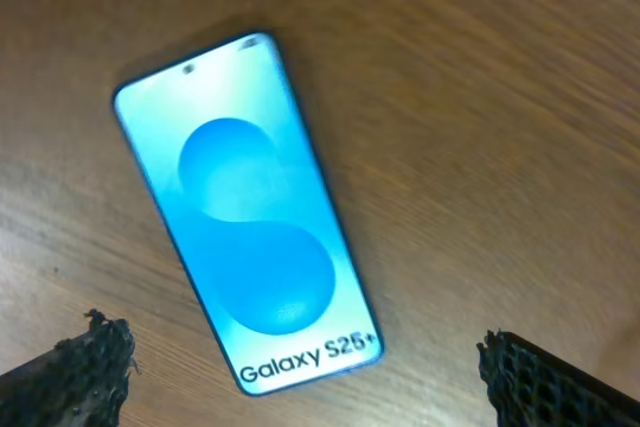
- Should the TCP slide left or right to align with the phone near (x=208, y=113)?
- Left, I think.
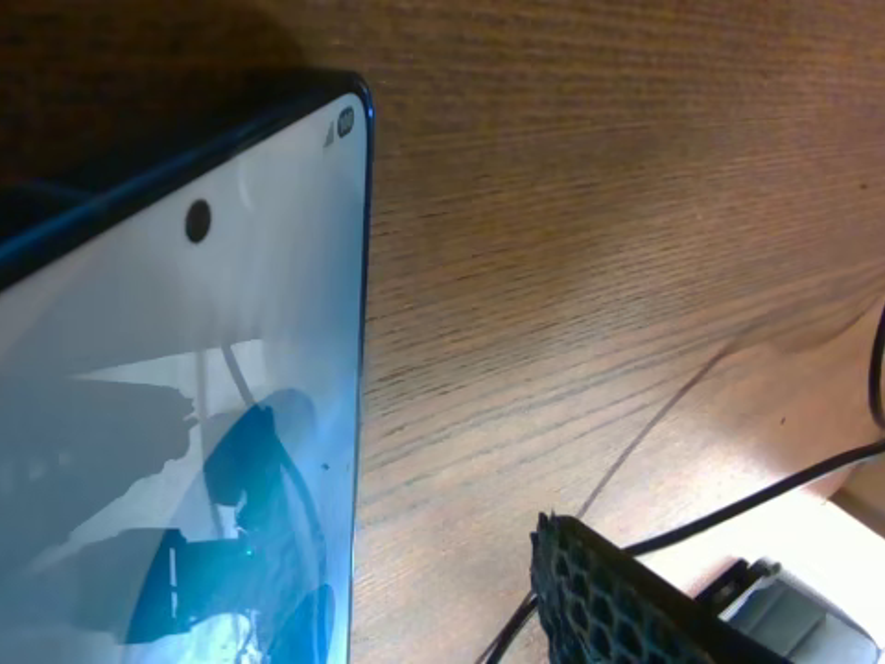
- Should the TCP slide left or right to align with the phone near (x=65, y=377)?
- Left, I think.
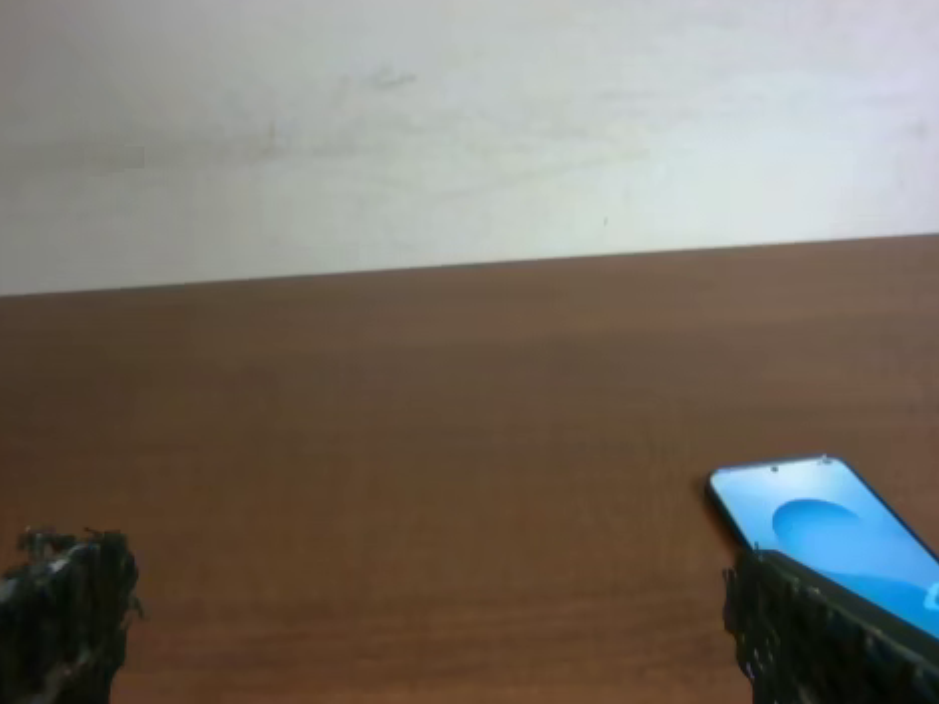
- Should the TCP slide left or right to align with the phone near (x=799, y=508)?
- Right, I think.
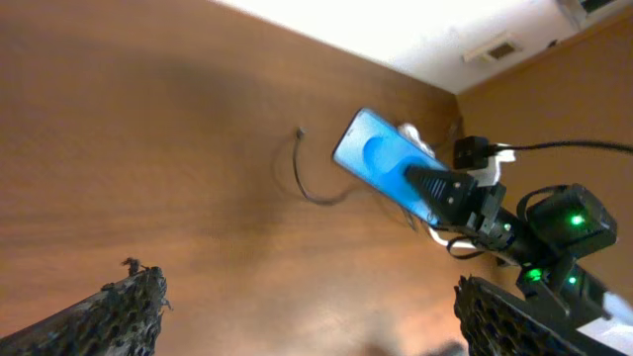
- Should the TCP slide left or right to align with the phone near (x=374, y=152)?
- Right, I think.
